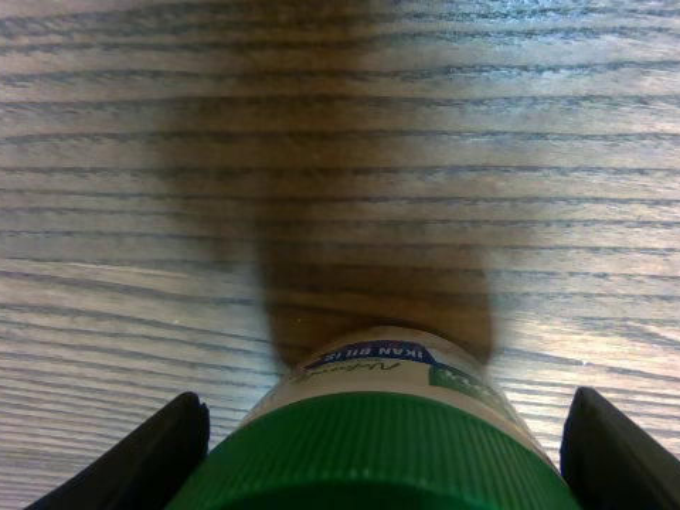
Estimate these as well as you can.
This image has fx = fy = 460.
lens-to-pixel [529, 272] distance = 113 mm
farther item, the green cap seen at [383, 446] vs pixel [383, 200] = Pixel [383, 200]
camera range to pixel [142, 279] = 121 mm
lens-to-pixel [38, 119] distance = 104 mm
measured distance the green cap seen at [383, 446] to pixel [142, 279] = 84 mm
